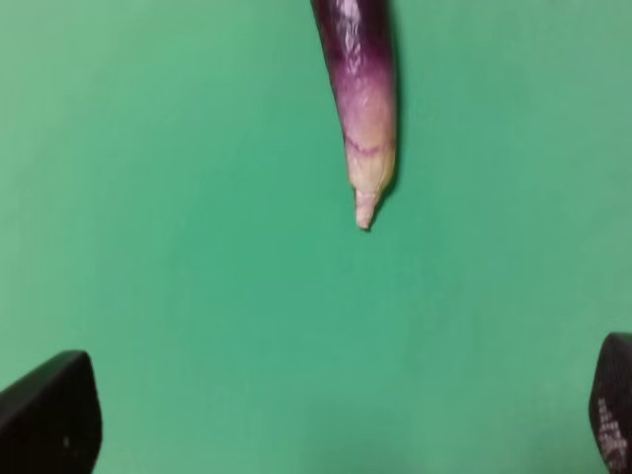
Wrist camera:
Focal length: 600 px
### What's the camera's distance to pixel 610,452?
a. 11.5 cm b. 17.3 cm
a.

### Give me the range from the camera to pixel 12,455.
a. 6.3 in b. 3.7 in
b.

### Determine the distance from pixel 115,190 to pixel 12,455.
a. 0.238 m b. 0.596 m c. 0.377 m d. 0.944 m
a.

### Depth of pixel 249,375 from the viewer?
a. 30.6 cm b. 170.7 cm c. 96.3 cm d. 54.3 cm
a.

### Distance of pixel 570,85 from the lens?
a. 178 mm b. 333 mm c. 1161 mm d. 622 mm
b.

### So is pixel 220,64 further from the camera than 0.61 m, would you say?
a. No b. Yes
a.

